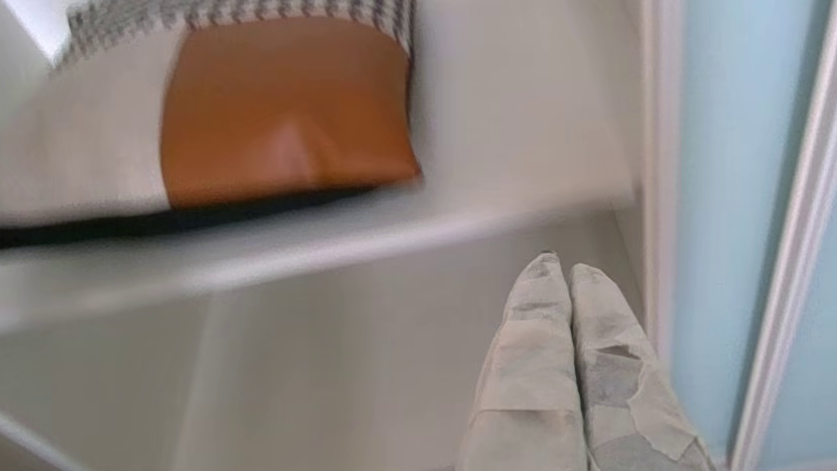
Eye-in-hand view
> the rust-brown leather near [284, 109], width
About 20.8 centimeters across.
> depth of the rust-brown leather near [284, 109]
It's about 53.0 centimeters away.
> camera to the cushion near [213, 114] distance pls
It's about 53.7 centimeters away.
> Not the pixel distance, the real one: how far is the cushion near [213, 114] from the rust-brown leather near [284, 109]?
It comes to 6.3 centimeters.
